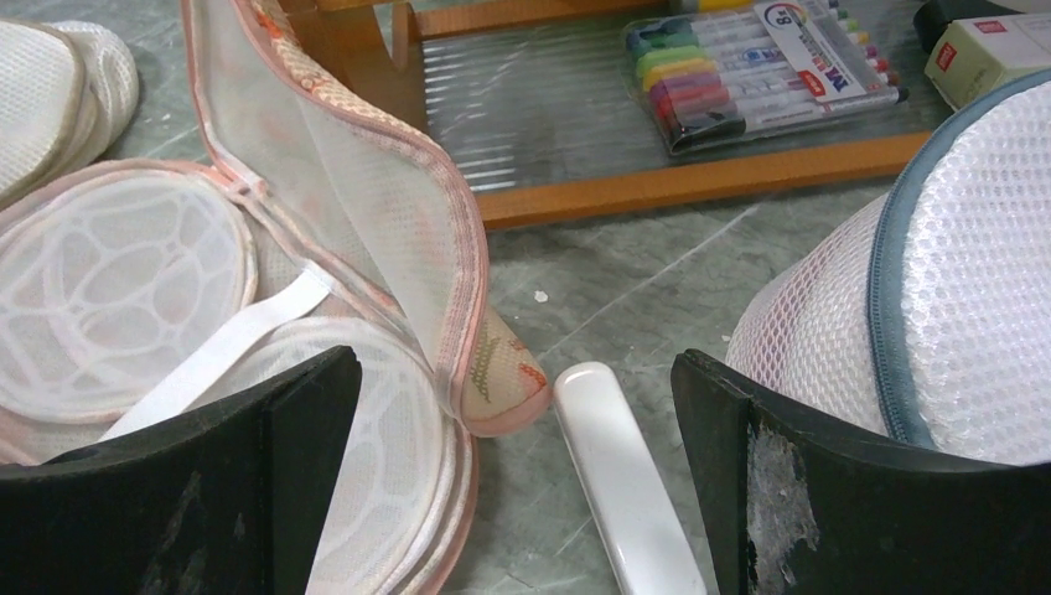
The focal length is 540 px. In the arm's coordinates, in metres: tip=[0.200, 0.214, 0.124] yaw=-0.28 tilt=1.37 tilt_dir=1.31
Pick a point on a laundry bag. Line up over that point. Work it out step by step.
Laundry bag: at (191, 272)
Going straight down, the gripper lands at: (543, 456)
Gap right in the picture ≈ -0.205 m
Gap up in the picture ≈ 0.104 m
Picture right, in the arm's axes = (cos(yaw), sin(yaw)) = (cos(-0.28), sin(-0.28)) = (0.961, -0.276)
Picture up, in the arm's axes = (-sin(yaw), cos(yaw)) = (0.276, 0.961)
Move = gap right × picture right + gap up × picture up = -0.205 × (0.961, -0.276) + 0.104 × (0.276, 0.961) = (-0.168, 0.157) m
Target = tip + move = (0.200, 0.214) + (-0.168, 0.157) = (0.032, 0.371) m
Distance to move = √((-0.168)² + 0.157²) = 0.230 m
Lined up before the move (within 0.02 m)? 0.230 ≥ 0.02, so no
